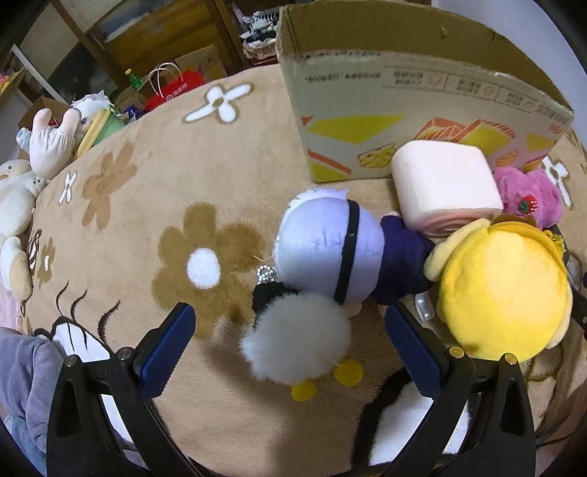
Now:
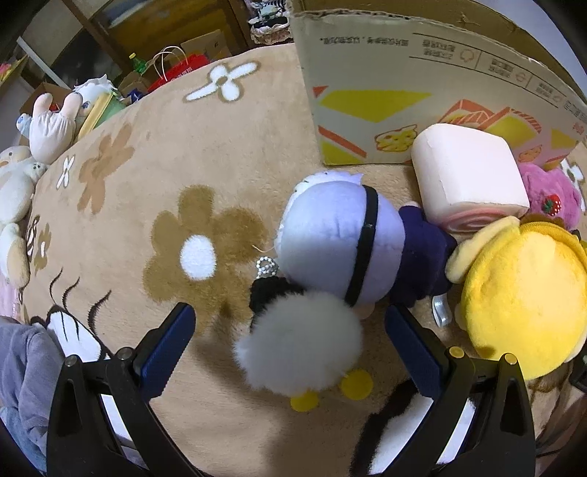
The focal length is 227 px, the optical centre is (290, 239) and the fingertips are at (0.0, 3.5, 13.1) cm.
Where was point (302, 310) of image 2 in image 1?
[297, 308]
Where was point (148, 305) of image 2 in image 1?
[157, 313]
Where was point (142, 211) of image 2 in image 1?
[149, 227]
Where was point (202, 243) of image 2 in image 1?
[207, 255]
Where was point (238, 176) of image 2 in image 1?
[237, 193]
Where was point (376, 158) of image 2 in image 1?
[361, 174]
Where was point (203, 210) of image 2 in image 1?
[207, 225]
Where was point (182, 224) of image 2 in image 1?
[187, 238]
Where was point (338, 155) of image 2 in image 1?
[326, 173]
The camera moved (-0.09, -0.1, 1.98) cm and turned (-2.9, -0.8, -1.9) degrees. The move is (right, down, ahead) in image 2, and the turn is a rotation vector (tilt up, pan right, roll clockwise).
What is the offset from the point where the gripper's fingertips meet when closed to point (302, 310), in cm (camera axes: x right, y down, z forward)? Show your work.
Same point in image 1: (297, 308)
Lens distortion: small
Corrected for the turn = (297, 308) rotated by (2.9, 0.8, 1.9) degrees = (298, 296)
Shift in y = 296 - 310 = -14 px
Pixels from centre = 296 - 239 = 57 px
Depth = (focal length * move down - pixels from centre * move ahead) / shift = (227 * (-0.1) - 57 * 1.98) / (-14) = (-22.7 - 112.86) / (-14) = -135.56 / (-14) = 9.7 cm
Right of the camera = (x - centre x) * depth / focal length = (302 - 290) * 9.7 / 227 = 0.5 cm
Down from the camera = (y - centre y) * depth / focal length = (310 - 239) * 9.7 / 227 = 3.0 cm
From the fingertips = (right, down, depth) - fingertips = (0.5, 3.0, 9.7) - (0.0, 3.5, 13.1) = (0.5, -0.5, -3.4) cm
Is that point where the fingertips would close? maybe
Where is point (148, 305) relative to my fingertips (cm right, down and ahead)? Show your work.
Same point in image 1: (157, 313)
Lens distortion: too large to triangulate
Depth by eye: about 15.8 cm
Right of the camera: about -12.0 cm
Down from the camera: about 5.6 cm
From the fingertips = (right, down, depth) - fingertips = (-12.0, 5.6, 15.8) - (0.0, 3.5, 13.1) = (-12.0, 2.1, 2.7) cm
Is that point where the fingertips would close? no
